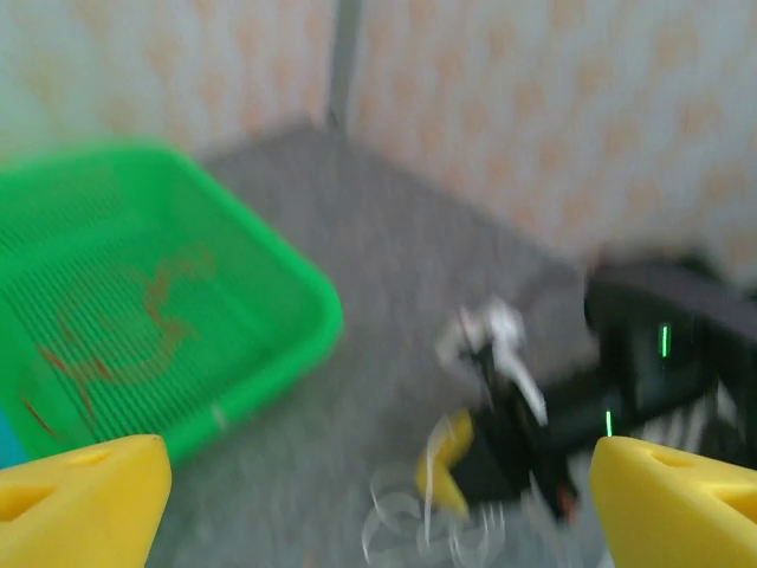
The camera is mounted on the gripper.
1. Along the gripper's forward direction, how far do the fingertips have left to the green basket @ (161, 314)?
About 13.8 in.
2. Find the left/right offset of the green basket relative to the tips of the gripper.
That's 8.9 in left.
